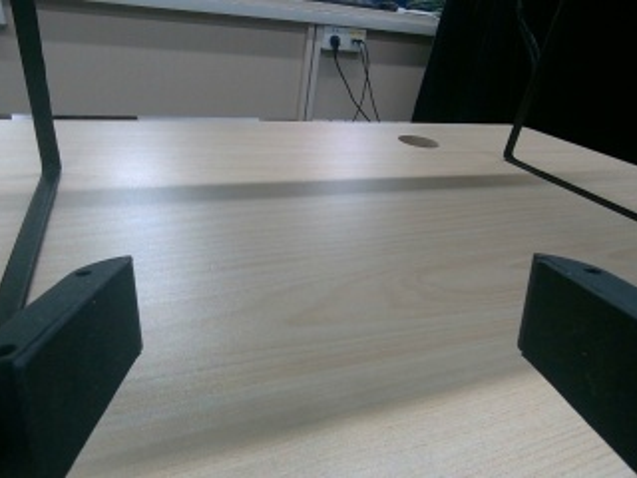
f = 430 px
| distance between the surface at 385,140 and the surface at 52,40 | 128.0 cm |
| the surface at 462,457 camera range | 13.8 cm |
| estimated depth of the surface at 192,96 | 146.8 cm |
